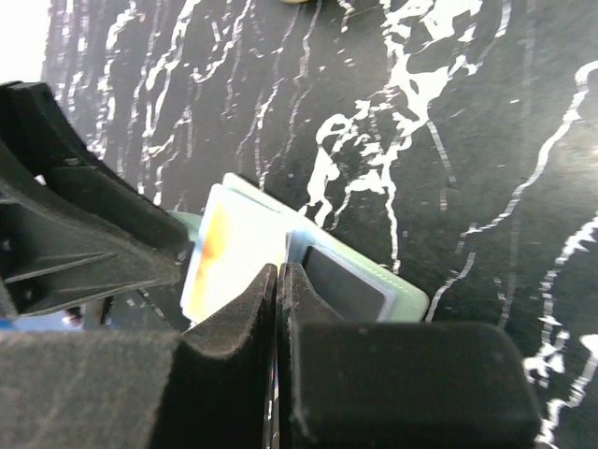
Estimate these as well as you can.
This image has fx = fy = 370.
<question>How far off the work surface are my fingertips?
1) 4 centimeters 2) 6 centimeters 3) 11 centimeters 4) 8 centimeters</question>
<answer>2</answer>
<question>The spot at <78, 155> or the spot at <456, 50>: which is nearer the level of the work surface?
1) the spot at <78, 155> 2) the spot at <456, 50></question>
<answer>2</answer>
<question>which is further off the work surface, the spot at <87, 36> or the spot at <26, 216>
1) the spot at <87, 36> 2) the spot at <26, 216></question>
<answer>2</answer>
